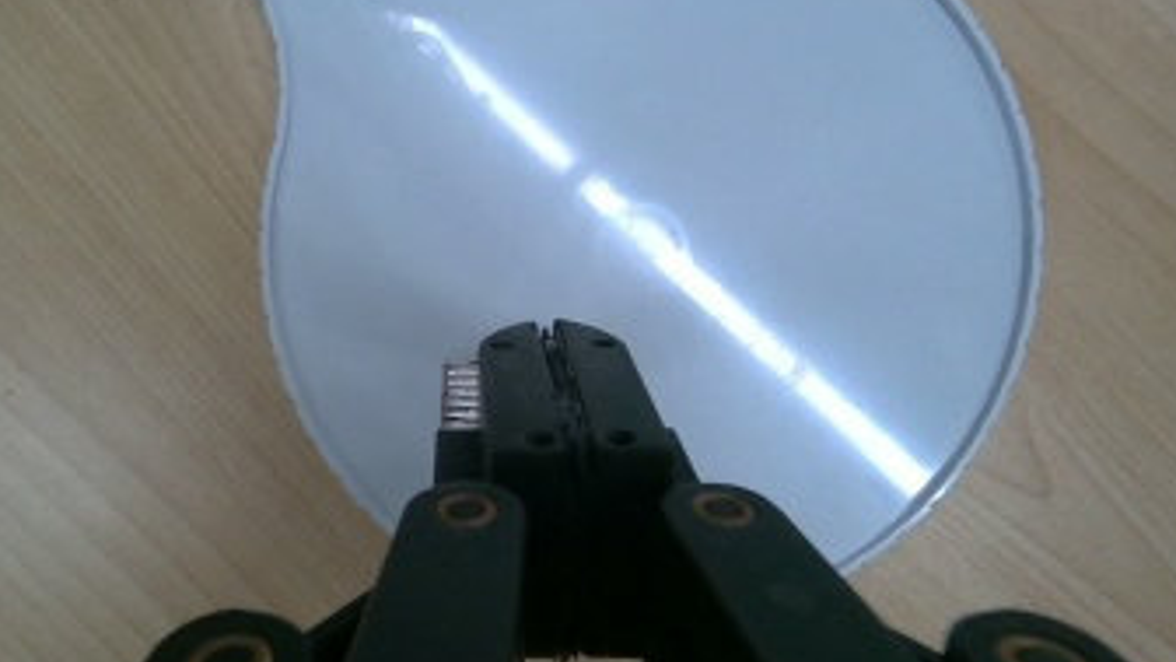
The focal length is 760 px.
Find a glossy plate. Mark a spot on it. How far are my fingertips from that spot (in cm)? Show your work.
Where the fingertips would meet: pixel (541, 387), depth: about 11.2 cm
Glossy plate: pixel (656, 131), depth: about 17.0 cm
Ahead = object depth - fingertip depth = 17.0 - 11.2 = 5.8 cm
Right of the fingertips: about 3.0 cm
Down from the fingertips: about -5.4 cm
Distance = sqrt(ahead^2 + right^2 + down^2) = sqrt(5.8^2 + 3.0^2 + (-5.4)^2) = 8.5 cm
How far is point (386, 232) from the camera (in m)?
0.17
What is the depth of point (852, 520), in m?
0.17
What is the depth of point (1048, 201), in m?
0.17
